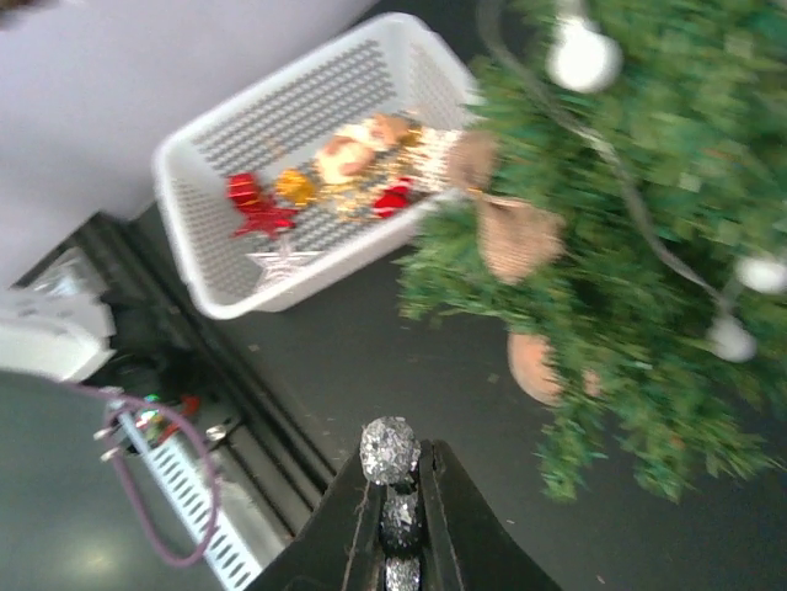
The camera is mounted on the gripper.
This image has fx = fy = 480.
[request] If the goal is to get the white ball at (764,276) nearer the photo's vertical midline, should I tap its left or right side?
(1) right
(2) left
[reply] 1
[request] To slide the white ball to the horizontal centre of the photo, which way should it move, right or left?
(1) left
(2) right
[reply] 1
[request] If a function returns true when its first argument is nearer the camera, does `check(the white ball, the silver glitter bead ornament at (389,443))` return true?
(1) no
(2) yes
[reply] 1
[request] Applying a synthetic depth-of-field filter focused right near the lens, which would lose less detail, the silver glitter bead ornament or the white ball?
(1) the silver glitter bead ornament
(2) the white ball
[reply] 1
